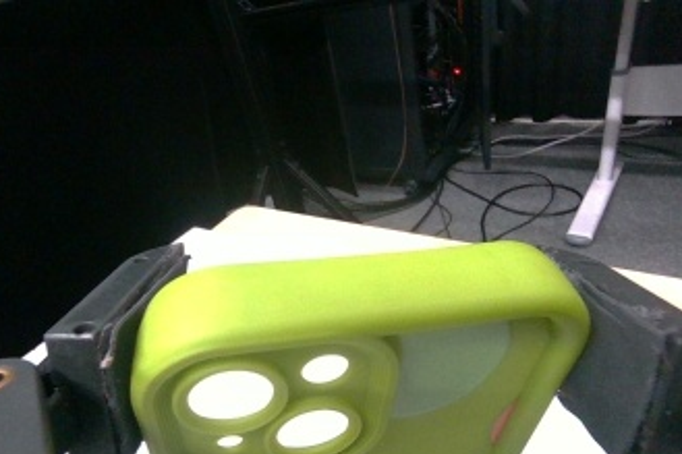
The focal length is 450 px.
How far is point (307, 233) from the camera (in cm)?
58.1
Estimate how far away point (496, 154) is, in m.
1.890
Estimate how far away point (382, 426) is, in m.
0.080
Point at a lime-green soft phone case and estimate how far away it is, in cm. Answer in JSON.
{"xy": [345, 376], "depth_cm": 7.4}
